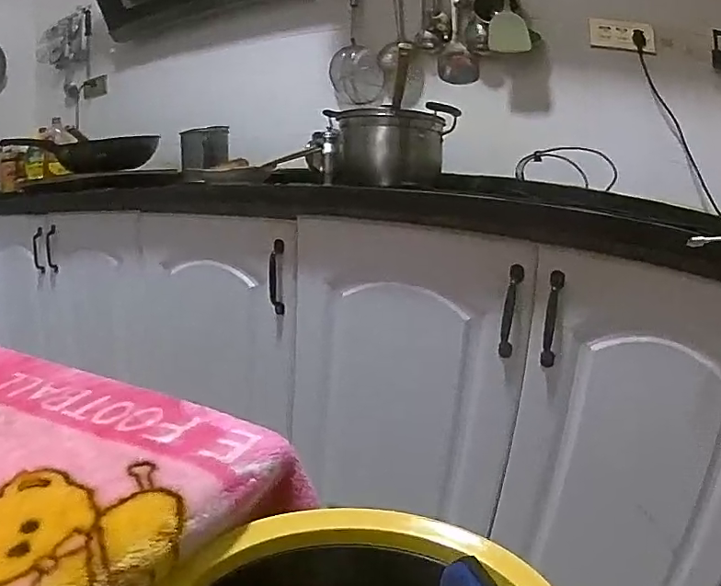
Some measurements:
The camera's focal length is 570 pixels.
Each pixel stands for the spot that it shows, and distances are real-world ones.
Let me check the distance from point <261, 345> to point <616, 570>. Roughly is fine. Answer: 705mm
Camera distance of point <240, 427>? Roughly is fine. Answer: 435mm
Camera-to-point <365, 286> range? Roughly is fine. Answer: 870mm
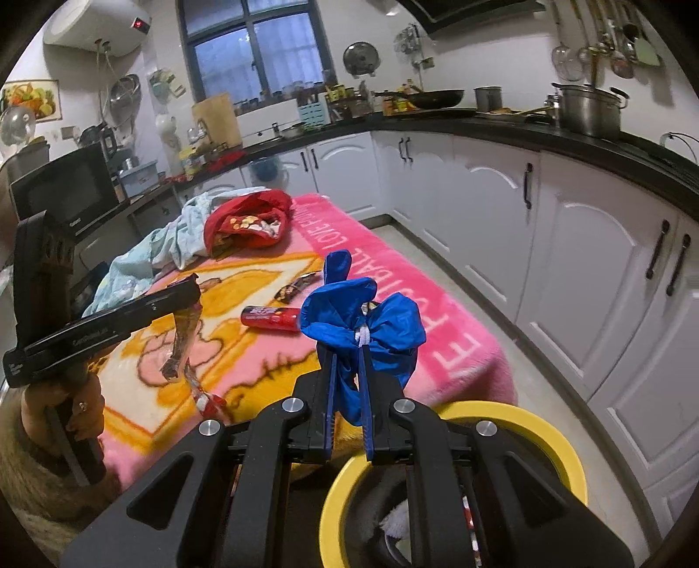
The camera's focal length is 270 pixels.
Let me check the distance from point <415, 340> to point <238, 232>. Roughly is fine. Answer: 496mm
Camera distance of point <415, 340>? Roughly is fine. Answer: 130mm
Camera-to-point <399, 141> range? Roughly is fine. Answer: 1188mm
